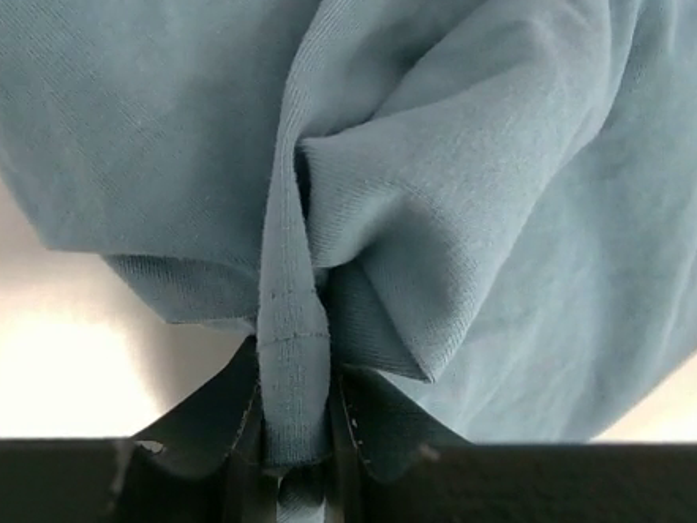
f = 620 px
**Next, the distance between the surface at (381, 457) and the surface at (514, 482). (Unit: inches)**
1.5 in

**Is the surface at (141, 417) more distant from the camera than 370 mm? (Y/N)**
N

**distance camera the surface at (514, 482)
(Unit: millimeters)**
33 mm

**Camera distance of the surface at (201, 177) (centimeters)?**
14.2 cm

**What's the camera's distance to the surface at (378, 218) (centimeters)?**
12.0 cm

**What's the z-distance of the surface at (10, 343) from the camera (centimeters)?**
16.4 cm

